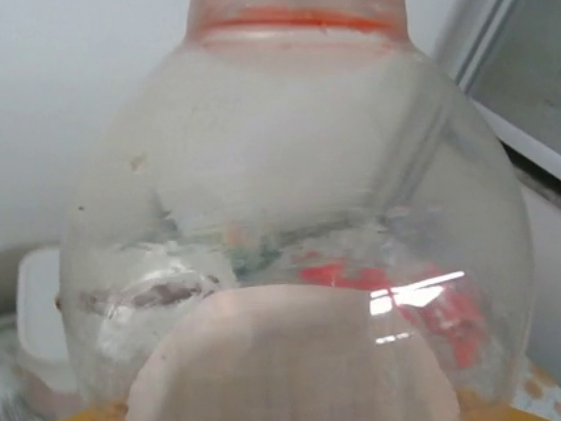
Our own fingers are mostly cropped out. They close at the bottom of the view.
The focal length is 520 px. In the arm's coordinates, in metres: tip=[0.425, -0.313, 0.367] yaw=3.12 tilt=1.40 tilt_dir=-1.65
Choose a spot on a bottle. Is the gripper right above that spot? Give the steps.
Bottle: pixel (301, 234)
Where the gripper would land: (292, 412)
Error right in the picture ≈ -0.013 m
Error up in the picture ≈ -0.009 m (as if seen from straight overhead; perspective puts the point's pixel above the landing spot)
Picture right, in the arm's axes = (cos(yaw), sin(yaw)) = (cos(3.12), sin(3.12)) = (-1.000, 0.022)
Picture up, in the arm's axes = (-sin(yaw), cos(yaw)) = (-0.022, -1.000)
Move = error right × picture right + error up × picture up = -0.013 × (-1.000, 0.022) + (-0.009) × (-0.022, -1.000) = (0.013, 0.009) m
Target = tip + move = (0.425, -0.313) + (0.013, 0.009) = (0.438, -0.304) m
Distance to move = √(0.013² + 0.009²) = 0.016 m
Lined up (within 0.02 m)? 0.016 < 0.02, so yes
